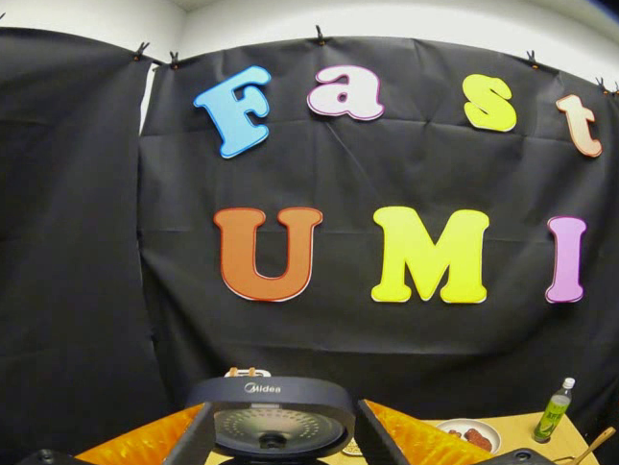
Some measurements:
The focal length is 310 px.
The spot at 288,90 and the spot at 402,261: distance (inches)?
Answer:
approx. 26.8 in
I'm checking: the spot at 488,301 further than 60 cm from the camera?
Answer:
yes
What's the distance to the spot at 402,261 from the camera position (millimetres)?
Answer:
approx. 804 mm
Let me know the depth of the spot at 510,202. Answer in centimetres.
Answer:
approx. 76.6 cm
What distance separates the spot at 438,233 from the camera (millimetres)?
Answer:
approx. 792 mm
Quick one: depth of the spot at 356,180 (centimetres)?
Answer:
approx. 84.4 cm
